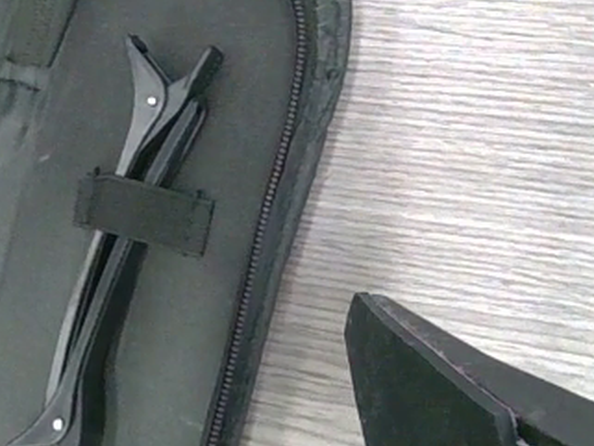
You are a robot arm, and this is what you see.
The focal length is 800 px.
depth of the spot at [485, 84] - 236 mm.
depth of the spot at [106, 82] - 233 mm.
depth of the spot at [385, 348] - 131 mm.
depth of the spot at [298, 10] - 213 mm.
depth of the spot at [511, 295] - 232 mm.
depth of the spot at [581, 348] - 230 mm.
